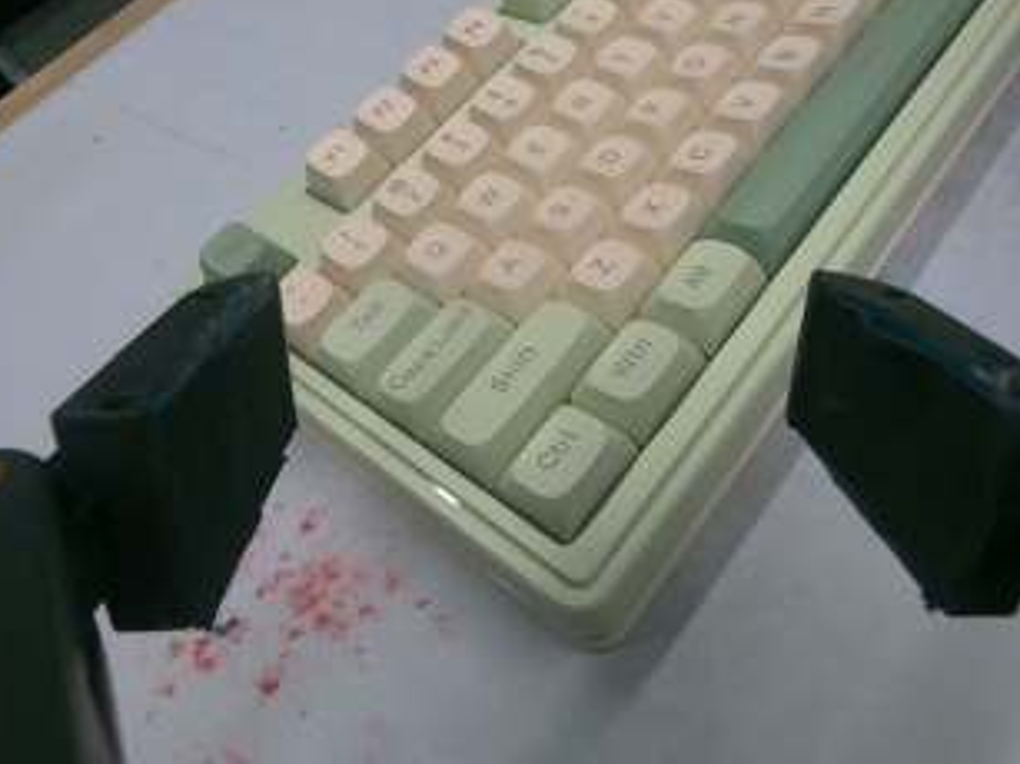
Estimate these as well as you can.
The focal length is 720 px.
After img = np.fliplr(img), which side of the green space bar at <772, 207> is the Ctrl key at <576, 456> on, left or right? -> right
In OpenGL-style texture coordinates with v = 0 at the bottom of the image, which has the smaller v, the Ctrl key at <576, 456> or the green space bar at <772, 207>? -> the Ctrl key
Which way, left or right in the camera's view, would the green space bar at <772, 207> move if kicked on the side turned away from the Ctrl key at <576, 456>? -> left
